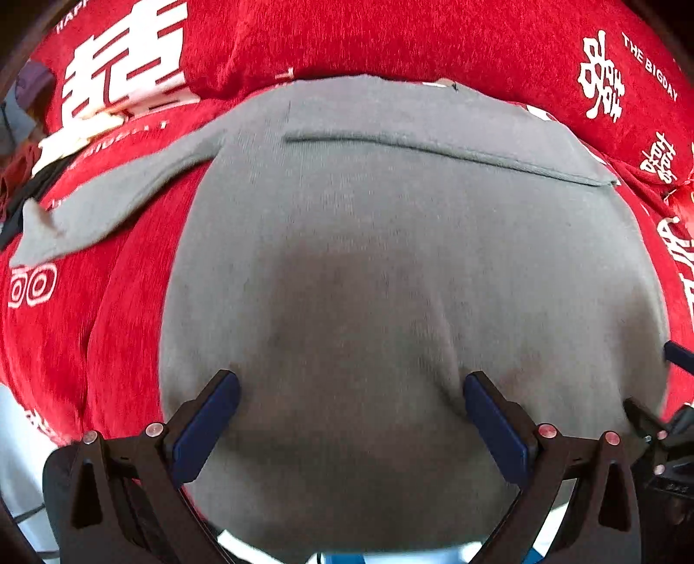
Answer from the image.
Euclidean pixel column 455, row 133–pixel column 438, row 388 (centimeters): 19.7
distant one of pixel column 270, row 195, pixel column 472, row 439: pixel column 270, row 195
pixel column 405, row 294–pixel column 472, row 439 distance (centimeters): 8.0
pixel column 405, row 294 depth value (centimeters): 13.2
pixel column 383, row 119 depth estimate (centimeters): 18.6
